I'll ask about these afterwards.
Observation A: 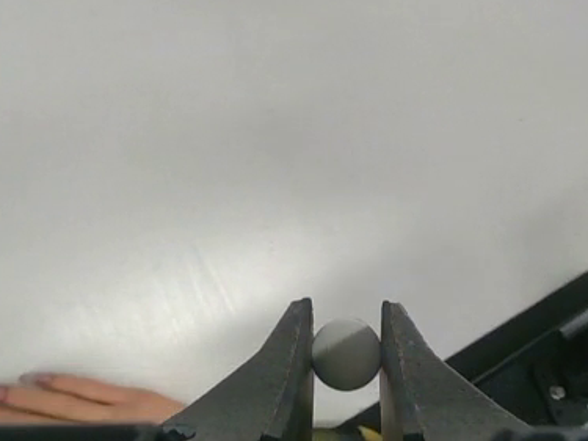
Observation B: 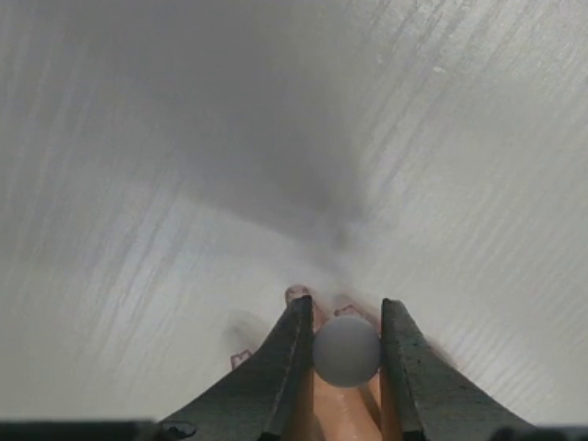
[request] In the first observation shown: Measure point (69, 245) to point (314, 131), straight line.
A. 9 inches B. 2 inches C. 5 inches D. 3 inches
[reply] A. 9 inches
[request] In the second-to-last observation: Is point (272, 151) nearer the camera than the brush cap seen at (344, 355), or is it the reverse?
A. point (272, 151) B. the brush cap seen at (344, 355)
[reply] B. the brush cap seen at (344, 355)
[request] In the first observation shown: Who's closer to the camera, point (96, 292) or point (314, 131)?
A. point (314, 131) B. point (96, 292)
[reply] B. point (96, 292)
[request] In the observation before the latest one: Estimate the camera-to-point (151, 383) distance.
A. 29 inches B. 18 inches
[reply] B. 18 inches
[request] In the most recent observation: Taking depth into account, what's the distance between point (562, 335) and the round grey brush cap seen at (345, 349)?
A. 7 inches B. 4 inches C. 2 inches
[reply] B. 4 inches
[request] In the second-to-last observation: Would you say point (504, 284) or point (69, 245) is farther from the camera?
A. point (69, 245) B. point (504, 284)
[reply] B. point (504, 284)
